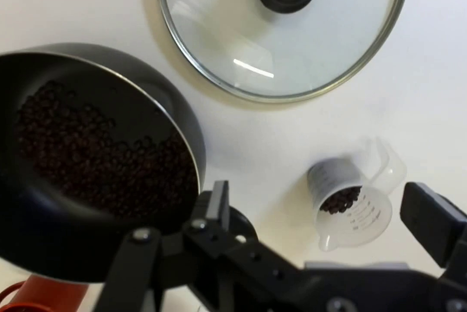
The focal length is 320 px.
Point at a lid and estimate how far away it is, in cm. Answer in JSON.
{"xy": [276, 56], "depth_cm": 35.0}
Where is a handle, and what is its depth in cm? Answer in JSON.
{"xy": [389, 176], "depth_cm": 42.0}
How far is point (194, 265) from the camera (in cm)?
11.5
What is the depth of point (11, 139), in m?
0.370
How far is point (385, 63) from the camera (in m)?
0.357
